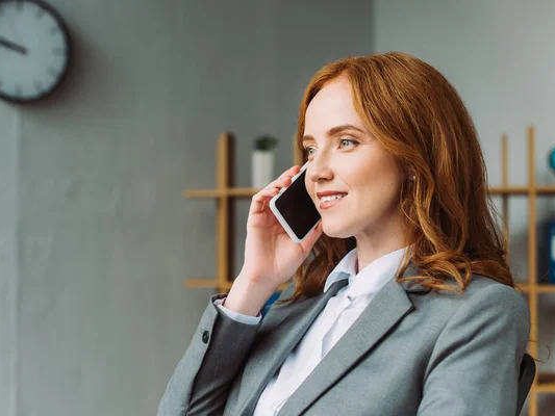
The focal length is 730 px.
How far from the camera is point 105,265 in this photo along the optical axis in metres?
3.55

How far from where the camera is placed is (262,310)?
163cm

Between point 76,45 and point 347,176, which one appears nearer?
point 347,176

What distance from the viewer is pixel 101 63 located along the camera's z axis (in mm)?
3603

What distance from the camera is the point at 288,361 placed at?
4.73ft

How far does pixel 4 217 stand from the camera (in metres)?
3.33

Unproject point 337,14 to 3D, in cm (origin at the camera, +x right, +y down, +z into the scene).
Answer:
(34, -110, 415)

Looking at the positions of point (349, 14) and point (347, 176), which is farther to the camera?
point (349, 14)

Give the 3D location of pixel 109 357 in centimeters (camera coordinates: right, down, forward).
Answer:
(-81, 72, 355)

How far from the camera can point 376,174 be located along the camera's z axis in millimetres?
1325

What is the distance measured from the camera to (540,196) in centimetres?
382

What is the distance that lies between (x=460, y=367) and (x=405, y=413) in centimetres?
13

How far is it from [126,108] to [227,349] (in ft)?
7.95

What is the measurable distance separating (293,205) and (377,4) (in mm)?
2999

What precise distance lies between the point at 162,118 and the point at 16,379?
143 cm

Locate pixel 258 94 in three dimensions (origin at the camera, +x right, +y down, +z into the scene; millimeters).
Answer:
(-101, -614, 3957)

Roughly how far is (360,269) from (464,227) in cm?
25

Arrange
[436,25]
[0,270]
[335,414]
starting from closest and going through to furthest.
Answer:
[335,414], [0,270], [436,25]

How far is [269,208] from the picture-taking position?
159cm

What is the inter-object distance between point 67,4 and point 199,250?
4.49 feet

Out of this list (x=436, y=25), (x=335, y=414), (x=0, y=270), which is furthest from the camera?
(x=436, y=25)

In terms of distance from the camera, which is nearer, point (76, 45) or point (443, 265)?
point (443, 265)

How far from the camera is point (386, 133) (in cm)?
129
